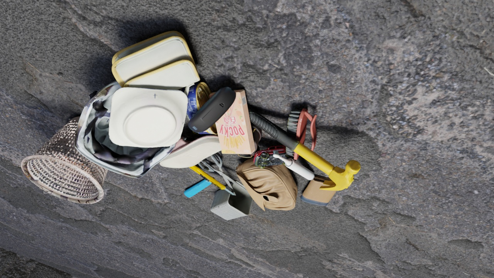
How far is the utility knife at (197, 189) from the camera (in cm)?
119.7
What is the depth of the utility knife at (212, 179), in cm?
109.5
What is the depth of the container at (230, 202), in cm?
116.3
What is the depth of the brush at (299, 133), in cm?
86.3
